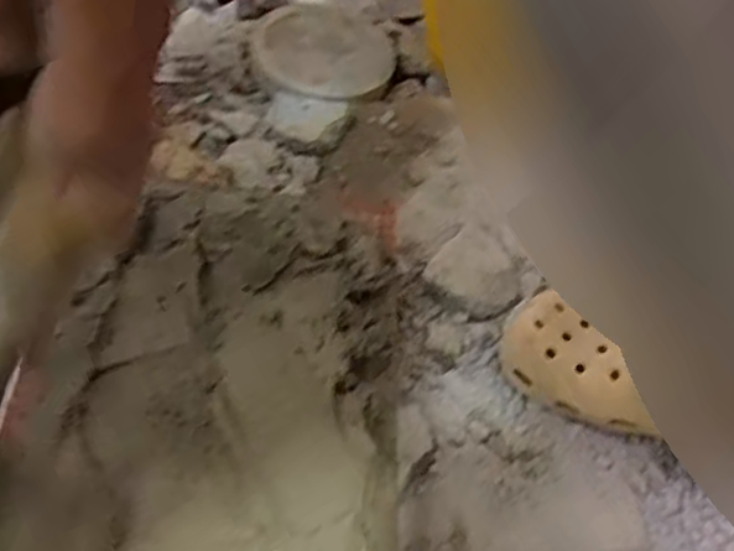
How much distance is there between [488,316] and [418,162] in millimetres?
200

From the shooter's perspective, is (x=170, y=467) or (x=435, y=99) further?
(x=435, y=99)

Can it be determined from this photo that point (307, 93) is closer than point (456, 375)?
No

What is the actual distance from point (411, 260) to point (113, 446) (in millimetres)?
299

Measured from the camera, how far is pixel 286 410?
537 mm

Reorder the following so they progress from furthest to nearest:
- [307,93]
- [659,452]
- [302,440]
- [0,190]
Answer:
[307,93] > [659,452] > [302,440] > [0,190]

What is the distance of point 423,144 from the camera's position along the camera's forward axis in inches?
31.68

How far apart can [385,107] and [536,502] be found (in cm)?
43.7

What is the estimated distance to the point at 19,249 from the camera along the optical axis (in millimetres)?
194

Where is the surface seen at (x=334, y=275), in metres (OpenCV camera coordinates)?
(-0.024, 0.000, 0.612)

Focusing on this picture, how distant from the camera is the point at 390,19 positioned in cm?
97.2

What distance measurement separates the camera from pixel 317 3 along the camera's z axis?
0.97 meters

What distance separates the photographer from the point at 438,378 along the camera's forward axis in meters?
0.62

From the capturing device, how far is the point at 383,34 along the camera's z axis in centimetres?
95.9

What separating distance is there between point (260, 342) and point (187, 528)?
0.15 meters

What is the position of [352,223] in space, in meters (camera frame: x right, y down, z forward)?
(-0.012, -0.041, 0.651)

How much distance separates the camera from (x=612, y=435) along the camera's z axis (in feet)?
1.96

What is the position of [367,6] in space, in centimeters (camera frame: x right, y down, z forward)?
(0.0, -32.1, 98.3)

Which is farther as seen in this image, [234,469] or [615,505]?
[615,505]

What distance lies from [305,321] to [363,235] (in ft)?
0.30

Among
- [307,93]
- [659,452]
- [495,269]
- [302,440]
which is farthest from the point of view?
[307,93]

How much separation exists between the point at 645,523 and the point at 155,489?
32.9 cm

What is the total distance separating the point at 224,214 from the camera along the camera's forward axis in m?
0.62
